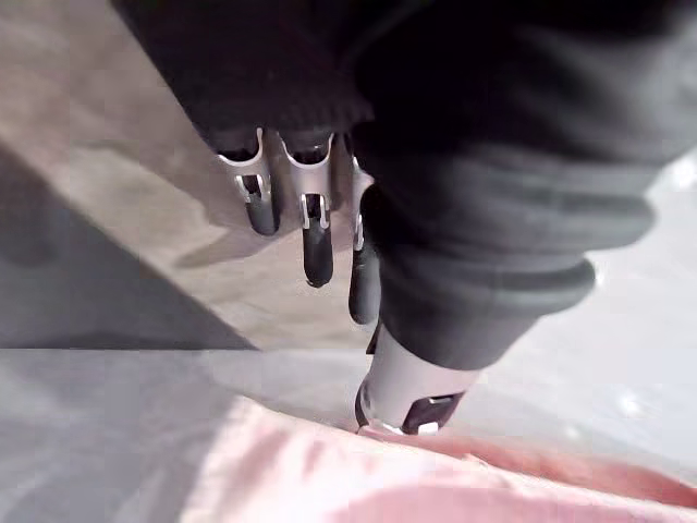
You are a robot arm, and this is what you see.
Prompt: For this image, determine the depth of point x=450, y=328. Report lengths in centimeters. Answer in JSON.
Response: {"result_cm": 6.0}

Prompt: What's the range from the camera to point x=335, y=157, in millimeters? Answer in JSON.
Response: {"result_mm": 117}

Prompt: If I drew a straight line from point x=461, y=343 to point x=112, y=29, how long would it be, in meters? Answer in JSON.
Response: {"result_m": 0.100}

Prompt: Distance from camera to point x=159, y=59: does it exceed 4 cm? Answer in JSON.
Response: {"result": true}

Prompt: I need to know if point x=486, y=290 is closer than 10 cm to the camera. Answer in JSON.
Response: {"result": true}

